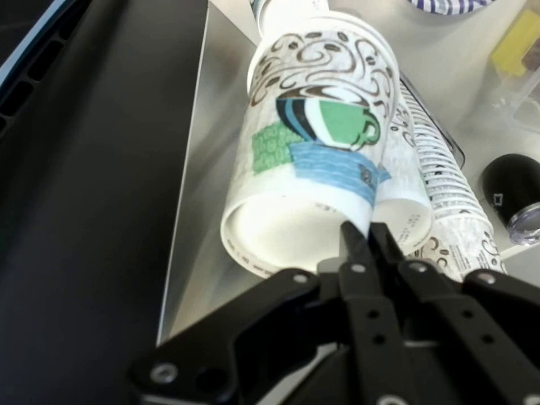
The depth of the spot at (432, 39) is 0.466 m.
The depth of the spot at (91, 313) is 0.165 m.
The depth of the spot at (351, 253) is 0.139 m.
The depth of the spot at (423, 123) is 0.421 m.
